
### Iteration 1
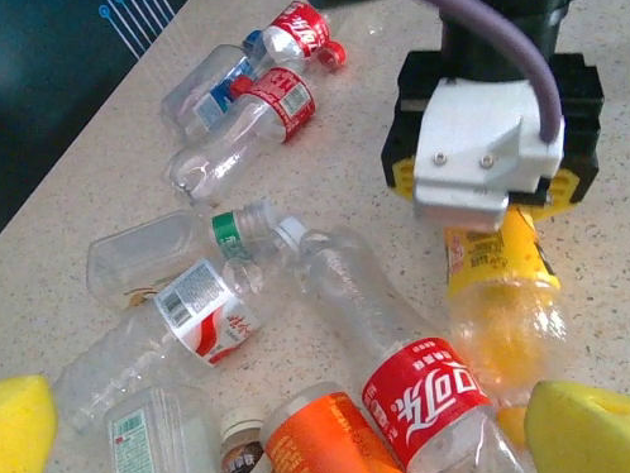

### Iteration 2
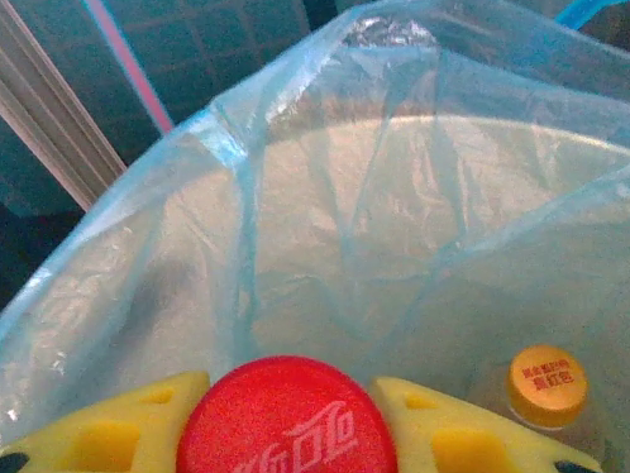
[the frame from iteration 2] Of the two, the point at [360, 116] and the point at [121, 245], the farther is the point at [360, 116].
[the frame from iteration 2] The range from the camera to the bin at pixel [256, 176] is 7.6 inches.
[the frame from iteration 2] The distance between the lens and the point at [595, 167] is 6.5 inches.
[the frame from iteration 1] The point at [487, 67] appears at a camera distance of 9.6 inches.
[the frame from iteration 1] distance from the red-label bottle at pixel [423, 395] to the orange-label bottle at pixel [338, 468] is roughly 2.2 inches
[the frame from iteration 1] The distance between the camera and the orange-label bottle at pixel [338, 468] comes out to 9.8 inches.
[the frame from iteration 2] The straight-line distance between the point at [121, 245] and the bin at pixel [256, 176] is 2.3 inches.
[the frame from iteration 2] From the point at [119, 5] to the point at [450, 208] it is 10.5 inches.
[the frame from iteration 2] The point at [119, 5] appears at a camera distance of 12.6 inches.
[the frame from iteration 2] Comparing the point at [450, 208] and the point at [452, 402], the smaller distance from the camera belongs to the point at [452, 402].
